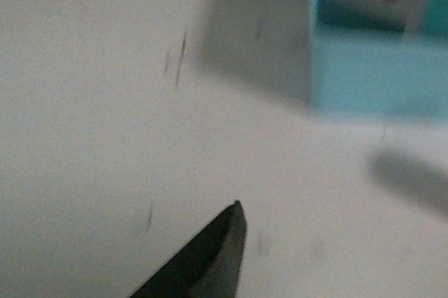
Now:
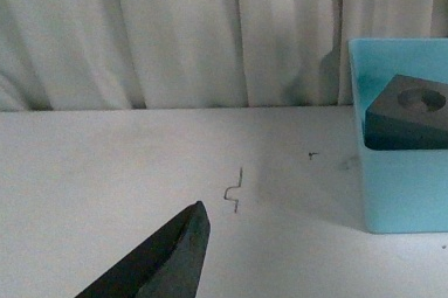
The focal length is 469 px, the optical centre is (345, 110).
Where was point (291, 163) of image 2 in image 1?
[239, 36]
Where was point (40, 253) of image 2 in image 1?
out of view
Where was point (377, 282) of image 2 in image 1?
[316, 161]
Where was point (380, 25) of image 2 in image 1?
out of view
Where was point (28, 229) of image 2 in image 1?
out of view
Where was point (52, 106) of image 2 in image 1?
out of view
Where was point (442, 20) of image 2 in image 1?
out of view
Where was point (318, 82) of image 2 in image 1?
out of view
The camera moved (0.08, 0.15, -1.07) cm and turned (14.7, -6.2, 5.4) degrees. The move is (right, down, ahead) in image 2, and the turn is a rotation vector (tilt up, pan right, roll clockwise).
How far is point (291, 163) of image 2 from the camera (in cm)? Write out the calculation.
In image 1: (239, 36)
Lens distortion: small
With the camera's turn undone = (239, 36) rotated by (-14.7, 6.2, -5.4) degrees = (291, 165)
Disparity in y = 165 - 163 = 2 px, too small to triangulate
Depth by eye ≈ 52.8 cm
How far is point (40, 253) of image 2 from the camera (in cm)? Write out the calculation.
In image 1: out of view, so can't triangulate
Depth by eye ≈ 41.5 cm
